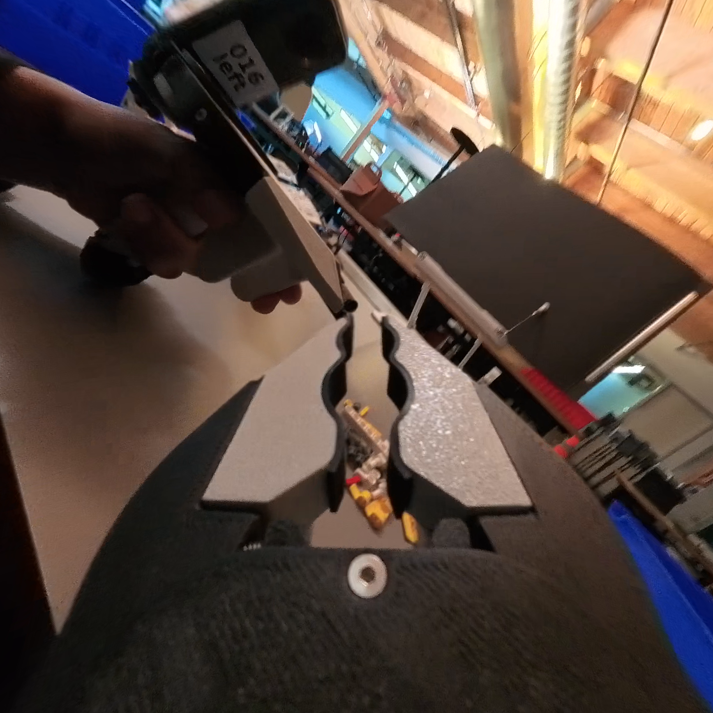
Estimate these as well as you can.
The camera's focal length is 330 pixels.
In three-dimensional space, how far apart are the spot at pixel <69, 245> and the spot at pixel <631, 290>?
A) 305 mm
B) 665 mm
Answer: B
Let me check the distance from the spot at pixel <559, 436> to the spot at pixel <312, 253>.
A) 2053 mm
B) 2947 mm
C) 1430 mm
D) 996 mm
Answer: A
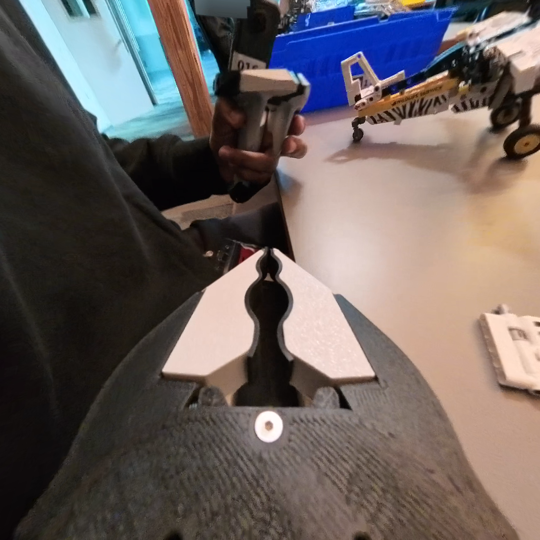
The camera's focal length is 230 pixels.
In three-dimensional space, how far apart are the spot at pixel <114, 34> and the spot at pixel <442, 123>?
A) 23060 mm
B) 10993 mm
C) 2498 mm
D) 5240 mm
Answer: D
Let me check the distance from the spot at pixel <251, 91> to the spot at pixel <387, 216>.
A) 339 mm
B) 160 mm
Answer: B
